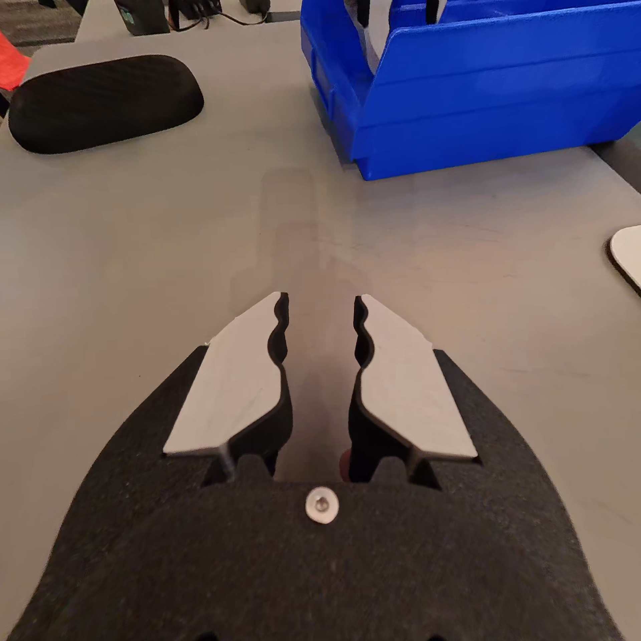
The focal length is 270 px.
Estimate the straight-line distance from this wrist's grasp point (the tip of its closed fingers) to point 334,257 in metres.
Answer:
0.076

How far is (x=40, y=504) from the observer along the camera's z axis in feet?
0.452

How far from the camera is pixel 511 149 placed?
0.815 feet

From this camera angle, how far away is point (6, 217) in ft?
0.739

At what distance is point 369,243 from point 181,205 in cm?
16.4

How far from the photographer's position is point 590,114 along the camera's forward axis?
9.04 inches

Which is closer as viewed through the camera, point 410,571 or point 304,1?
point 410,571

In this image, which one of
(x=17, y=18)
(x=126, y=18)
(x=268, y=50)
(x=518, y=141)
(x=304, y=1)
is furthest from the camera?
(x=17, y=18)

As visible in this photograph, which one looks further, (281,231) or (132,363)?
(281,231)

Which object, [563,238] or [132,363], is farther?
[563,238]

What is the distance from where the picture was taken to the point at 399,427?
6.7cm

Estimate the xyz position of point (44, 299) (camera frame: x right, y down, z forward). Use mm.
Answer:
(-196, -15, 191)

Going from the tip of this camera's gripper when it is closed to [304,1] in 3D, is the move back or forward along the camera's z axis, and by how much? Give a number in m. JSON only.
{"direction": "forward", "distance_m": 0.127}

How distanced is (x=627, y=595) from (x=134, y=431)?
217 mm

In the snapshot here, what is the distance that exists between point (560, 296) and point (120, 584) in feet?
0.849

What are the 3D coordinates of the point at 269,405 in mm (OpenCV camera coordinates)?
(-13, 23, 71)

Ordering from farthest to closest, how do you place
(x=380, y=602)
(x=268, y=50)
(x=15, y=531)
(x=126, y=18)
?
(x=126, y=18) > (x=268, y=50) > (x=15, y=531) > (x=380, y=602)

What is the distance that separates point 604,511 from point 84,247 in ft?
1.220

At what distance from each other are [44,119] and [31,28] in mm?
3341

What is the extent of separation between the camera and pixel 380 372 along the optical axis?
0.271ft

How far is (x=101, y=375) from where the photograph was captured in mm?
168

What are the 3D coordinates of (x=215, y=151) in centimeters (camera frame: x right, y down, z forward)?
(-10.4, -16.7, 26.5)

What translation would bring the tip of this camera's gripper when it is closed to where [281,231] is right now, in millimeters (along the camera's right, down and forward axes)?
(-33, -62, 77)

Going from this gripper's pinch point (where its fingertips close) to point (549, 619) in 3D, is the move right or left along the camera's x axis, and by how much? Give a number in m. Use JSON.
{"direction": "right", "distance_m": 0.032}

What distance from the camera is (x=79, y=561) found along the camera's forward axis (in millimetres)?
45

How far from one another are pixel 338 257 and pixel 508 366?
0.136 m

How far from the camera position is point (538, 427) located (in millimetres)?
154
